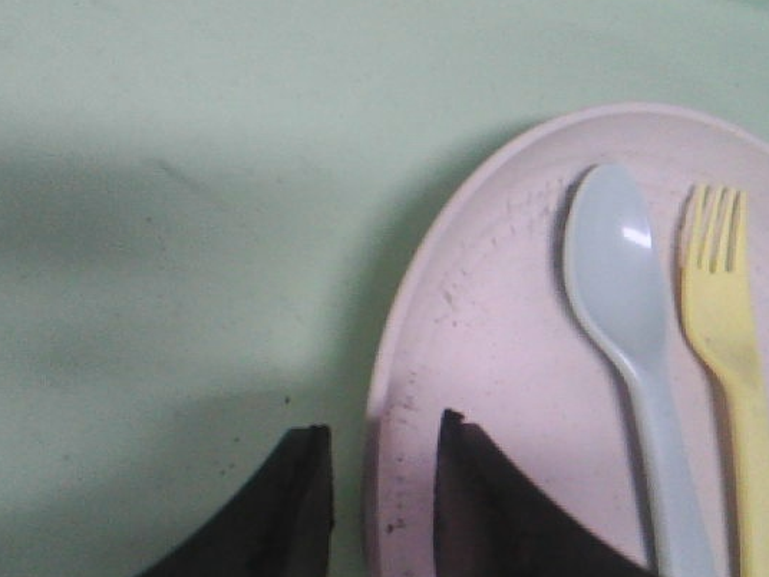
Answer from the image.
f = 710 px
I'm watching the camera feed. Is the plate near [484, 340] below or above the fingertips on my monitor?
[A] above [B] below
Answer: [A] above
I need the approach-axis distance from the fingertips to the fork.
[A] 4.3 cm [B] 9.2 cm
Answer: [B] 9.2 cm
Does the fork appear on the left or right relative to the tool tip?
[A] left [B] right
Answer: [B] right
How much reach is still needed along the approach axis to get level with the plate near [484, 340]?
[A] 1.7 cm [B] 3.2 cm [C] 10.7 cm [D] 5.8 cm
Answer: [D] 5.8 cm
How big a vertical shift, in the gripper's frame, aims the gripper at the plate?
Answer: 0.6 cm up
